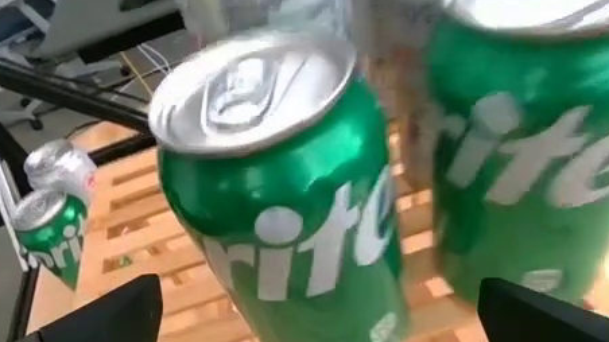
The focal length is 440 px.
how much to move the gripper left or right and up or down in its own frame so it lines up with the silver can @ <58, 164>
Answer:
248 millimeters to the left / 49 millimeters down
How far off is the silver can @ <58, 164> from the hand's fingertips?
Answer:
423 millimeters
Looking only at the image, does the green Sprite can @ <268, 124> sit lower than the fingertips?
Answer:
no
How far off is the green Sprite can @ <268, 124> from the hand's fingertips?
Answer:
44 millimeters
